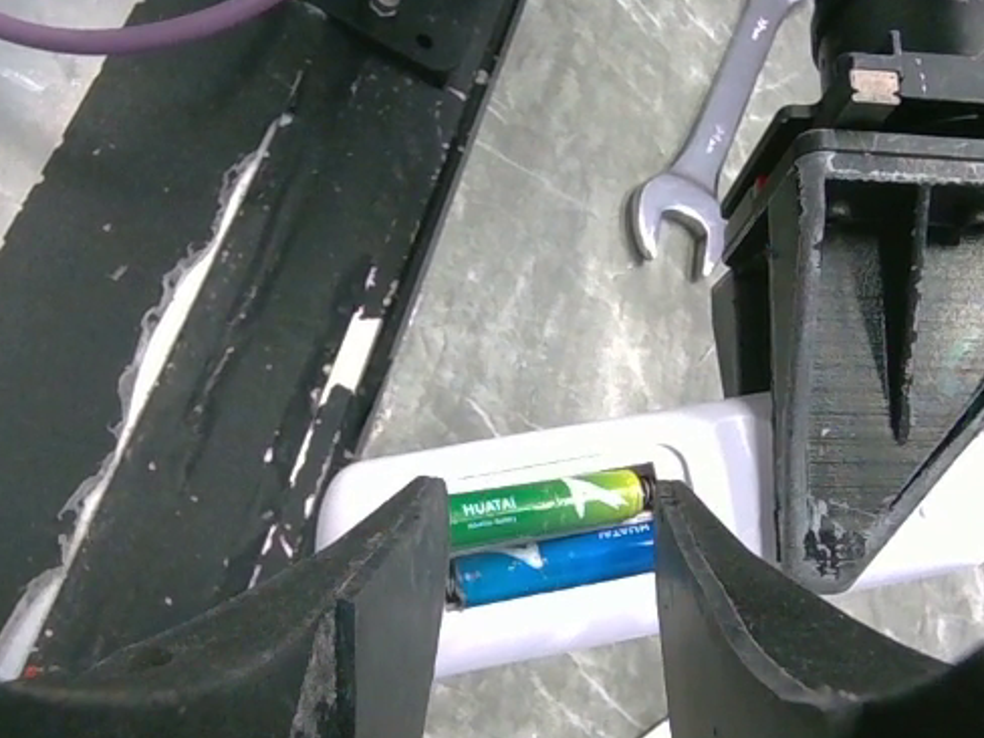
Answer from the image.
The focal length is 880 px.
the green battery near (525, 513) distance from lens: 16.4 centimeters
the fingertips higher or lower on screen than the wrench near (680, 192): lower
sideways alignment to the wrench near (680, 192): 4.9 centimeters right
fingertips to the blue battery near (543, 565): 2.2 centimeters
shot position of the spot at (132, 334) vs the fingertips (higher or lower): higher
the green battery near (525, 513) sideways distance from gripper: 0.5 centimeters left
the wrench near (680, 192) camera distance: 39.0 centimeters
